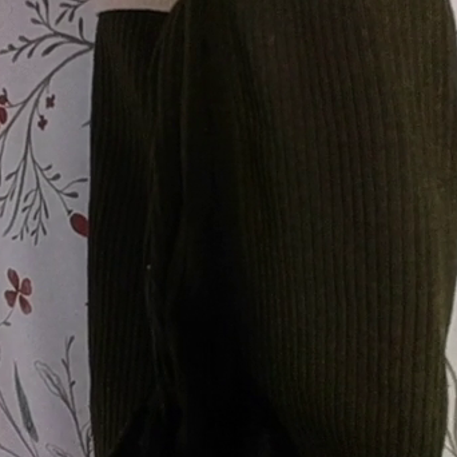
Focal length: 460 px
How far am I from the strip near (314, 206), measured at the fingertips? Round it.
Estimated at 0.06 m.
